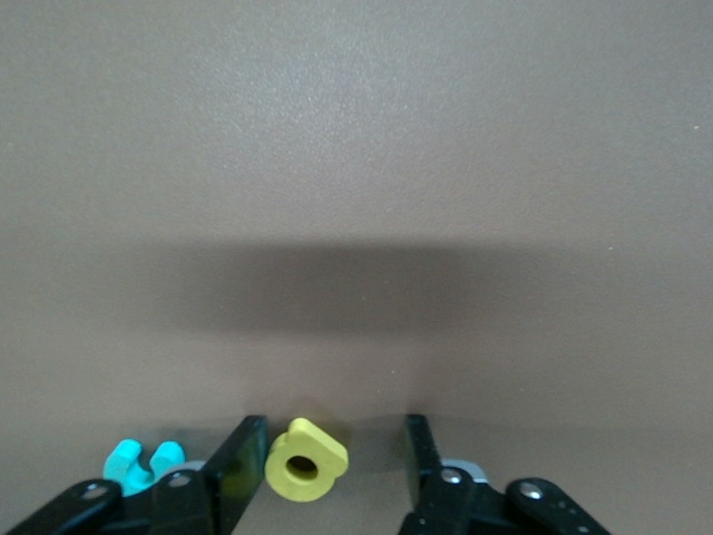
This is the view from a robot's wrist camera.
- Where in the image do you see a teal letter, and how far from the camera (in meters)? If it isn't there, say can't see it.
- (119, 464), 0.15 m
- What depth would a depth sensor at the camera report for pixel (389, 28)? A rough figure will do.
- about 0.13 m
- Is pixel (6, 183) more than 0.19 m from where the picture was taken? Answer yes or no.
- no
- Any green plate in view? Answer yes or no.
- no
